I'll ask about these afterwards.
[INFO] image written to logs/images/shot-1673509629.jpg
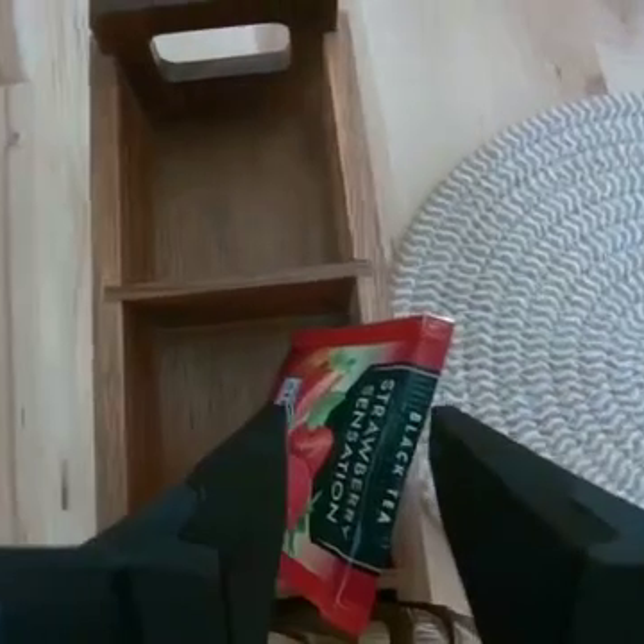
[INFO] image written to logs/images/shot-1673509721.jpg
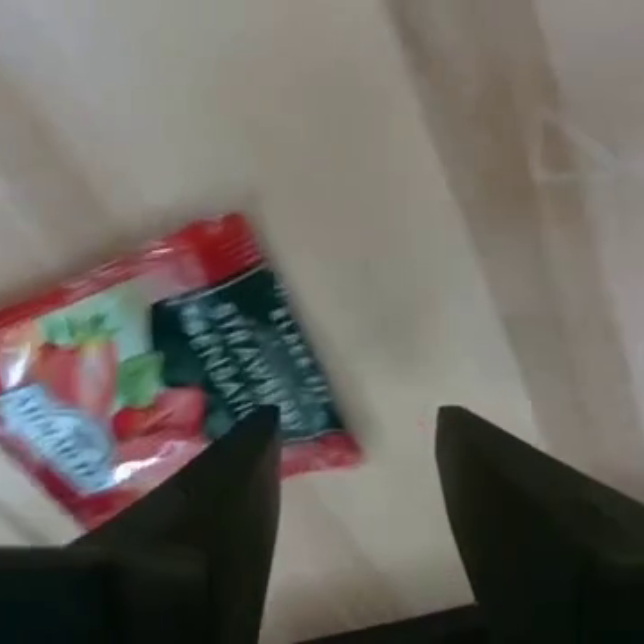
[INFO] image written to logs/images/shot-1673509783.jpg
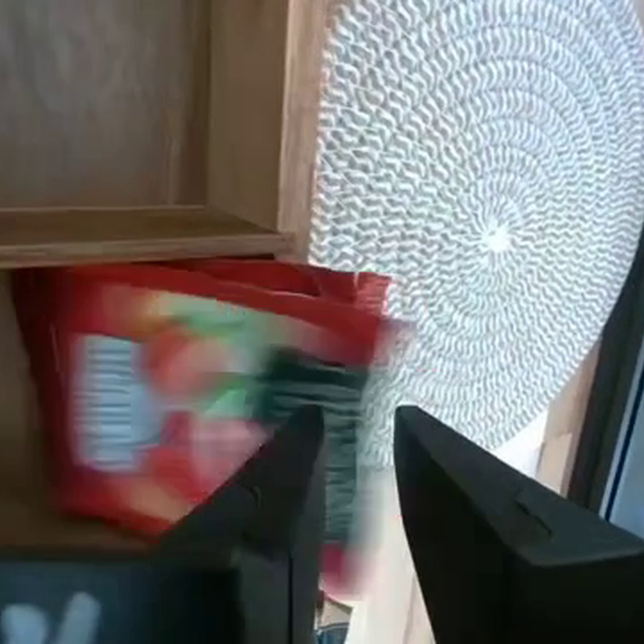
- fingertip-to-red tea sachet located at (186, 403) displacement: 3.4 cm left, 0.0 cm up, 0.8 cm forward
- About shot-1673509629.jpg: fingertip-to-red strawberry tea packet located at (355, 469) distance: 2.0 cm
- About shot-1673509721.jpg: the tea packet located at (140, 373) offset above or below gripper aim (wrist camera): 0.4 cm up
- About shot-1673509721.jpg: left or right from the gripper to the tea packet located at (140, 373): left
